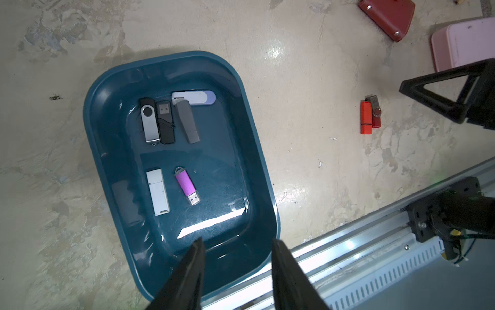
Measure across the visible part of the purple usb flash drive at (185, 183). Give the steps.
Real span ≈ 5.4 cm
Opposite edges: (177, 167), (196, 203)
Span in pixels = √((196 - 177)² + (203 - 167)²) = 41 px
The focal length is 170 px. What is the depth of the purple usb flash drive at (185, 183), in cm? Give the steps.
Distance from the camera = focal length · real span / span in pixels = 170 · 5.4 / 41 = 22.4 cm
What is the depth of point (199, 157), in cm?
24.8
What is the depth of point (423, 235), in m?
0.337
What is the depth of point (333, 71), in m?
0.305
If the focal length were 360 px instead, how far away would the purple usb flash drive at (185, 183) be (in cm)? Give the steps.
Distance from the camera = focal length · real span / span in pixels = 360 · 5.4 / 41 = 47.4 cm
